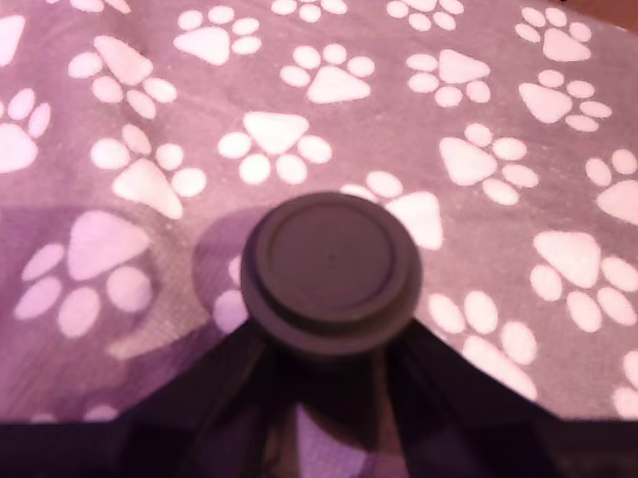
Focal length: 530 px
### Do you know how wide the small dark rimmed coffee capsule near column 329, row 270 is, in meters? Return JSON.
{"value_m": 0.034}

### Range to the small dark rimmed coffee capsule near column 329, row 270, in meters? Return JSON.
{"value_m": 0.095}

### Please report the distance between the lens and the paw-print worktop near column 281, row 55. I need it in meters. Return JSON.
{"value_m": 0.193}

